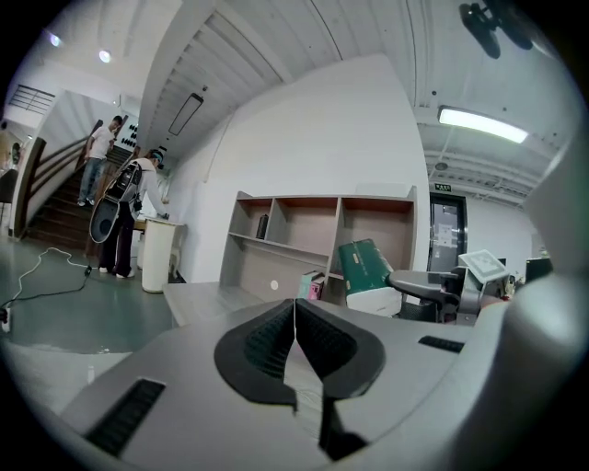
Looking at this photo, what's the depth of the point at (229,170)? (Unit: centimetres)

119.4 centimetres

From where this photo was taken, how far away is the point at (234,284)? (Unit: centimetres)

84.1 centimetres

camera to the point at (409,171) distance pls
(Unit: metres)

0.459 metres

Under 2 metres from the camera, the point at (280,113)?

yes

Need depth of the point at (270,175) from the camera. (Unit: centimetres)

87.5 centimetres

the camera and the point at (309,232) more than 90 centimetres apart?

no

